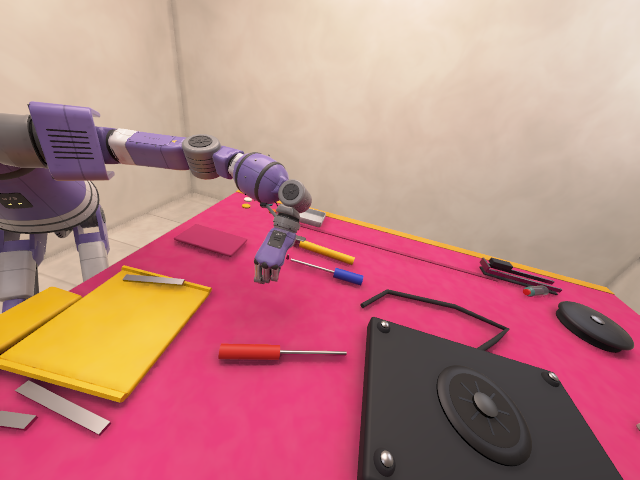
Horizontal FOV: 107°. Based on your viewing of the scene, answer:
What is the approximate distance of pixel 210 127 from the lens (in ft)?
7.645

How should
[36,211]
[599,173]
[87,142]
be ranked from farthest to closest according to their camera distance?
1. [599,173]
2. [36,211]
3. [87,142]

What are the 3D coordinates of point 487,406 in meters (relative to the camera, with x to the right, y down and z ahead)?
(0.332, 0.330, 0.465)

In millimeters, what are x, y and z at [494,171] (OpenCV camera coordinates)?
(1463, -574, 1968)

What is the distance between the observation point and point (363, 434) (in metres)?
0.421

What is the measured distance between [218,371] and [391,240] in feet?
2.919

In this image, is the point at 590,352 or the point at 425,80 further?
the point at 425,80

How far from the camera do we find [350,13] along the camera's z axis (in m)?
1.690

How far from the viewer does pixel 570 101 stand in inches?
65.20

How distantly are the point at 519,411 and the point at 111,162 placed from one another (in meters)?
1.115

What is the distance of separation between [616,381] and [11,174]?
170.7 cm

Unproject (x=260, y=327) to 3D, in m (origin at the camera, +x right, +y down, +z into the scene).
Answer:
(-0.153, 0.226, 0.605)

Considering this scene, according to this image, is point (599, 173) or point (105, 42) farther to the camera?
point (599, 173)

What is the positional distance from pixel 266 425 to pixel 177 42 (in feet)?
9.302

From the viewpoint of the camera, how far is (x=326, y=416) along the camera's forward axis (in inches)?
18.32

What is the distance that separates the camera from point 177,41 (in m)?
2.026

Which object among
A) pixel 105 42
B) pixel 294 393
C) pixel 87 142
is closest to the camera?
pixel 294 393

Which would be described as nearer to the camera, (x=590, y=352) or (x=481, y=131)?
(x=590, y=352)

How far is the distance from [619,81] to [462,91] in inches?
37.06

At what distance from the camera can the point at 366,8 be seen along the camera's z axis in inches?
65.30

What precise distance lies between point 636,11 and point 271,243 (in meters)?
2.578

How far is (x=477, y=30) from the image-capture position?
5.213ft

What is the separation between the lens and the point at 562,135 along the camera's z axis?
1756 mm
